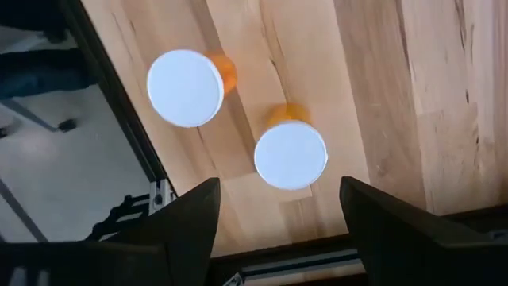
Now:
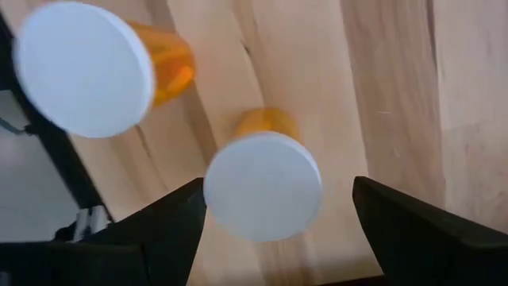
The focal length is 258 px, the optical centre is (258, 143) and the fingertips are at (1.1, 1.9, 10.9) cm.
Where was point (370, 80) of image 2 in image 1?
[362, 81]
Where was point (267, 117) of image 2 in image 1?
[289, 110]
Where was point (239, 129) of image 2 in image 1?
[269, 120]
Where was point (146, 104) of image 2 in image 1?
[218, 108]
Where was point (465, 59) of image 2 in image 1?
[430, 64]
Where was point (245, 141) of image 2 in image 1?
[278, 128]
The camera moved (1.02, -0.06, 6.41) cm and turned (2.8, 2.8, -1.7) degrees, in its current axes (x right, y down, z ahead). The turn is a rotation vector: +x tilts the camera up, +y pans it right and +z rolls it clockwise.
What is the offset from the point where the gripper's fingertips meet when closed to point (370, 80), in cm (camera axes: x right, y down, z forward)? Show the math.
In image 1: (362, 81)
Lens distortion: small
Corrected for the turn = (362, 81) rotated by (-2.8, -2.8, 1.7) degrees = (348, 98)
Shift in x = 348 - 370 = -22 px
Pixels from centre = 348 - 258 = 90 px
Depth = (focal length × move right - pixels from centre × move ahead) / shift = (258 × 1.02 - 90 × 6.41) / (-22) = (263.16 - 576.9) / (-22) = -313.74 / (-22) = 14.3 cm
Right of the camera = (x - centre x) × depth / focal length = (370 - 258) × 14.3 / 258 = 6.2 cm
Down from the camera = (y - centre y) × depth / focal length = (80 - 143) × 14.3 / 258 = -3.5 cm
Offset = (right, down, depth) - fingertips = (6.2, -3.5, 14.3) - (1.1, 1.9, 10.9) = (5.1, -5.4, 3.4) cm
Between the fingers? no
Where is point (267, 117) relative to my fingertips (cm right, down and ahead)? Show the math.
In image 1: (289, 110)
Lens distortion: small
Corrected for the turn = (289, 110) rotated by (-2.8, -2.8, 1.7) degrees = (277, 124)
Shift in x = 277 - 267 = 10 px
Pixels from centre = 277 - 258 = 19 px
Depth = (focal length × move right - pixels from centre × move ahead) / shift = (258 × 1.02 - 19 × 6.41) / 10 = (263.16 - 121.79) / 10 = 141.37 / 10 = 14.1 cm
Right of the camera = (x - centre x) × depth / focal length = (267 - 258) × 14.1 / 258 = 0.5 cm
Down from the camera = (y - centre y) × depth / focal length = (117 - 143) × 14.1 / 258 = -1.4 cm
Offset = (right, down, depth) - fingertips = (0.5, -1.4, 14.1) - (1.1, 1.9, 10.9) = (-0.6, -3.3, 3.2) cm
Between the fingers? no
